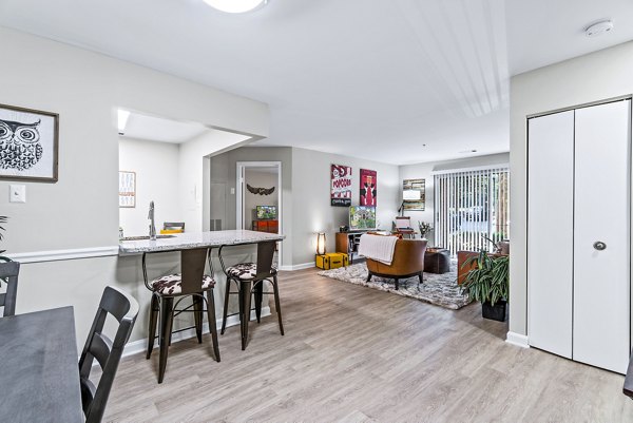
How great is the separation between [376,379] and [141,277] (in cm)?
208

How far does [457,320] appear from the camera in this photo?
3.20 m

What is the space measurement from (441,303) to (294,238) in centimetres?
302

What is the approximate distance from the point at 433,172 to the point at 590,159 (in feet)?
17.4

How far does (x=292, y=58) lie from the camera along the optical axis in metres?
2.36

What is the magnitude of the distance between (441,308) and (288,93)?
3.10 m

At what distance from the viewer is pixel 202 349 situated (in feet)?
8.30

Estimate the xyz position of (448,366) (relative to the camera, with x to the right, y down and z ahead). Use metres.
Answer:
(1.03, 1.21, 2.26)

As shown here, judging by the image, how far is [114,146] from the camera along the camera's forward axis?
2350mm

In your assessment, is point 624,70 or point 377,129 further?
point 377,129

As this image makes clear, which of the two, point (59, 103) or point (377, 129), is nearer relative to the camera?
point (59, 103)

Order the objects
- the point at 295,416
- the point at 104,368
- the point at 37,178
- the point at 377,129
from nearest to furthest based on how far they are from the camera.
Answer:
the point at 104,368, the point at 295,416, the point at 37,178, the point at 377,129

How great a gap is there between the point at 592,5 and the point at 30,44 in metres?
3.64

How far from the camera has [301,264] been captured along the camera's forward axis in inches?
235

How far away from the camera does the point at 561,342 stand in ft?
7.83

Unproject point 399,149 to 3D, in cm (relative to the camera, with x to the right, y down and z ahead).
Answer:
(173, -130, 605)

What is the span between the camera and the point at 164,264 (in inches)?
103

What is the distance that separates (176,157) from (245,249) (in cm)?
359

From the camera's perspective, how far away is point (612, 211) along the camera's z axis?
2168 millimetres

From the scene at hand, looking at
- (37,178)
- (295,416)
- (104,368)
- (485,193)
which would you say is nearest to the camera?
(104,368)

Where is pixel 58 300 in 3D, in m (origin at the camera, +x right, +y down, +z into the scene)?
(-1.87, 0.64, 2.10)

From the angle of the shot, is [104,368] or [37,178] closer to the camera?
[104,368]

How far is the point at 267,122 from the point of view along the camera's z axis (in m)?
3.39
